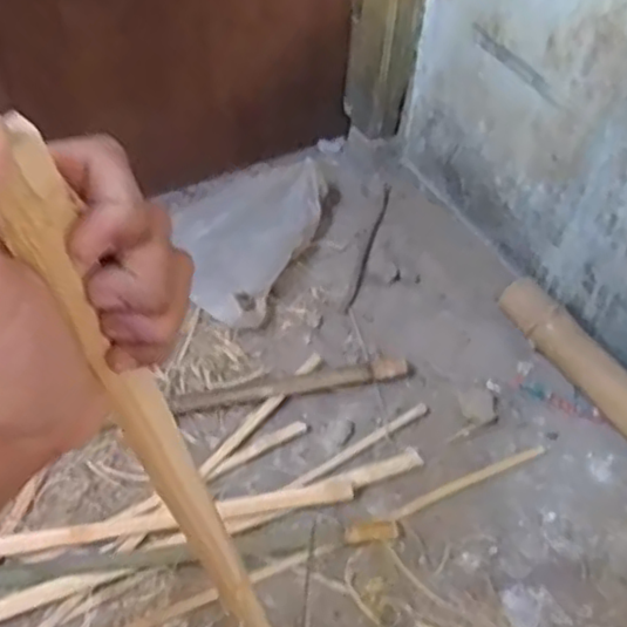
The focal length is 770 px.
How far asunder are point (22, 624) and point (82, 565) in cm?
8.1

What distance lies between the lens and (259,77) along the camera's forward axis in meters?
1.265

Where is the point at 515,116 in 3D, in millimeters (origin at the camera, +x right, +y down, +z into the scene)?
(290, -283, 1104)

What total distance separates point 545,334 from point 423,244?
0.939 feet

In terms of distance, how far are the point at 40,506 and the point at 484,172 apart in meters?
0.787

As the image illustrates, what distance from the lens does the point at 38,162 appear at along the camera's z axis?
23.1cm

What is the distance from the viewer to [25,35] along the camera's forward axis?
3.348ft

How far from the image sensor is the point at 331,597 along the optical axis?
86.4 centimetres

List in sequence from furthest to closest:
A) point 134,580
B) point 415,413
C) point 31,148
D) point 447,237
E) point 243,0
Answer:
point 447,237 → point 243,0 → point 415,413 → point 134,580 → point 31,148

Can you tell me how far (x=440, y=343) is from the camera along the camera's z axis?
1119 mm

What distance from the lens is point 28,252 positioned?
0.240 meters

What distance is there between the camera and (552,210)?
1.094m

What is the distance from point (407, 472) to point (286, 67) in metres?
0.699

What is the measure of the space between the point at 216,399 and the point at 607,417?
1.722 feet

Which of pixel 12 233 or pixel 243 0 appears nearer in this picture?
pixel 12 233

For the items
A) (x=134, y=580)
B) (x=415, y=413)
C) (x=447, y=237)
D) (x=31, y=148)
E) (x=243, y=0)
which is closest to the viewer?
(x=31, y=148)

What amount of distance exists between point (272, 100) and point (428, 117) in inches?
10.35

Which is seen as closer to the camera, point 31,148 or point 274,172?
point 31,148

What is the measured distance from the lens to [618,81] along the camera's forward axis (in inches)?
36.53

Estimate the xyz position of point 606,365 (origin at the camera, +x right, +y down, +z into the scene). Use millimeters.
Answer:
(391, 69, 1009)

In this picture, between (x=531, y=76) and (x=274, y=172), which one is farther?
(x=274, y=172)

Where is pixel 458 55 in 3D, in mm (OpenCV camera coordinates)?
(217, -384, 1153)

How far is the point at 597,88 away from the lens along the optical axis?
955 mm
